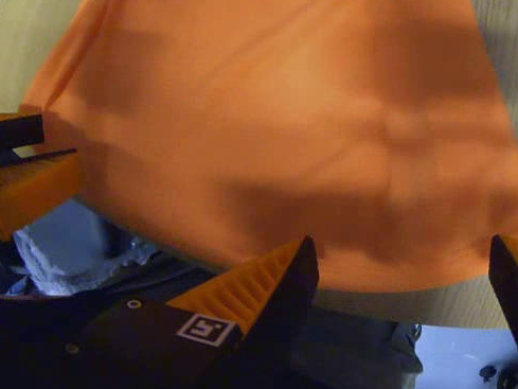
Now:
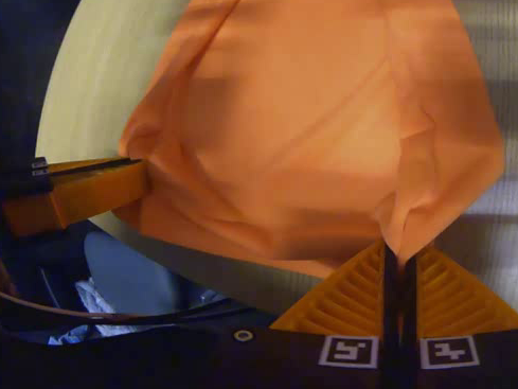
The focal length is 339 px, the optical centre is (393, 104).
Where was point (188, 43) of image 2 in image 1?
out of view
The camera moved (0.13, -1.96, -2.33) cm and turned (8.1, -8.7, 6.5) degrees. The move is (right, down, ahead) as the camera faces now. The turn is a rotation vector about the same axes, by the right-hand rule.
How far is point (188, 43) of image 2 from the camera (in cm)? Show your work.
In image 1: out of view, so can't triangulate
Estimated depth ~ 22.6 cm
